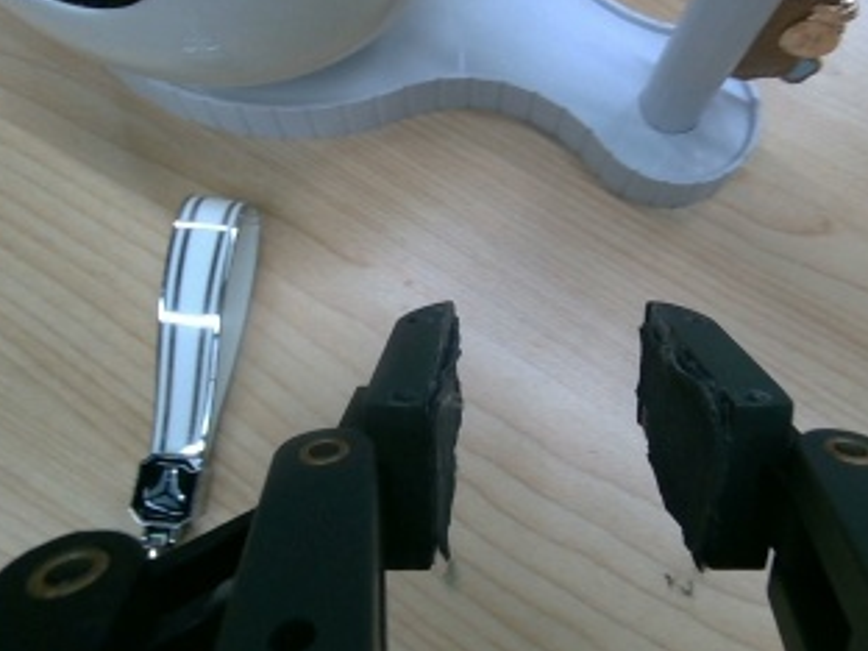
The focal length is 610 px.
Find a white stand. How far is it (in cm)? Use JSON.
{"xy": [541, 54], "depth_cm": 19.2}
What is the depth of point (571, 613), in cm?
16.5
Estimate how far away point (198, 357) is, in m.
0.16
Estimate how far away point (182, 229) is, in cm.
16.0
